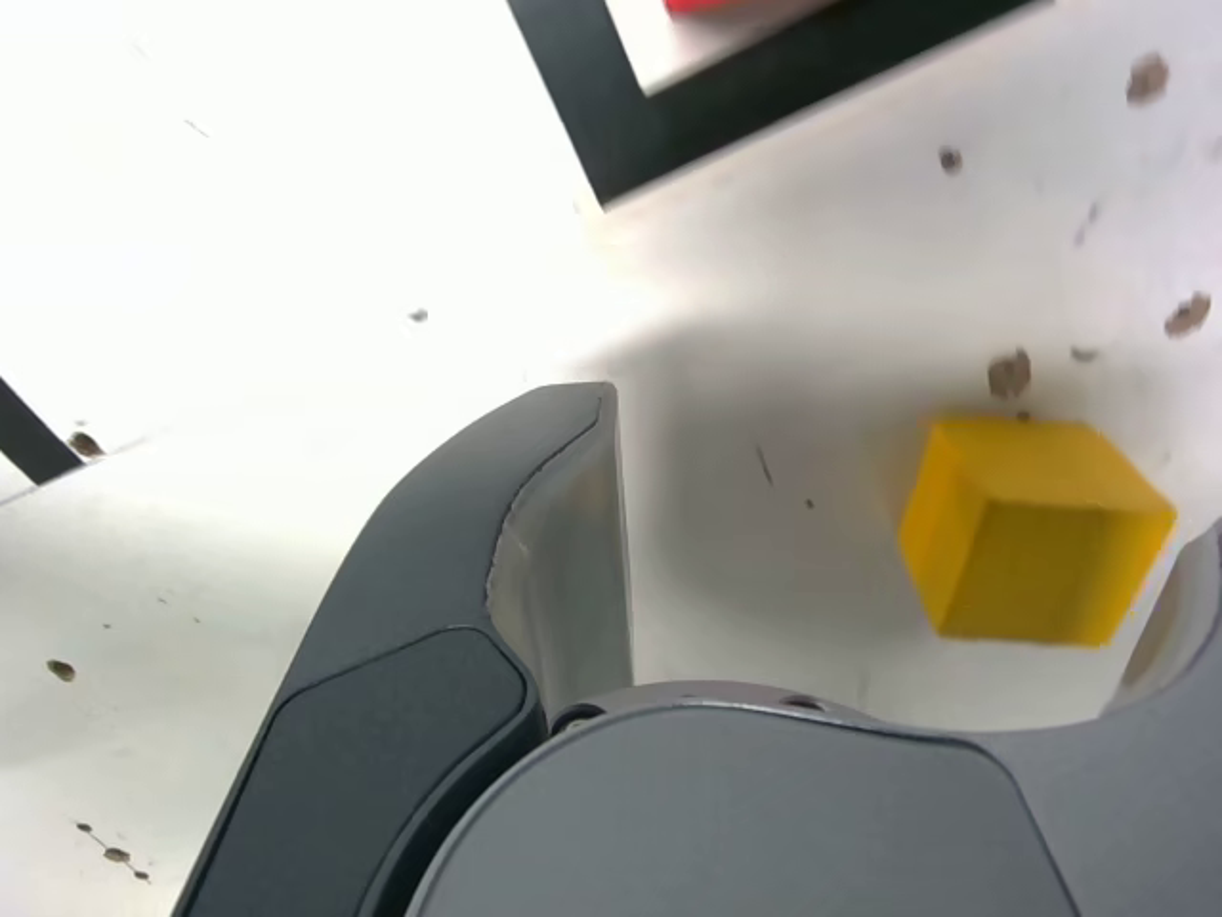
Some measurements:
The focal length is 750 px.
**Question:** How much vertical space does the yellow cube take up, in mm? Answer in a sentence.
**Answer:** It's 41 mm tall.

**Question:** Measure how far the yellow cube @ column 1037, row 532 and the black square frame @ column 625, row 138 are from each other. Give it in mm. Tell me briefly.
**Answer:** approx 123 mm

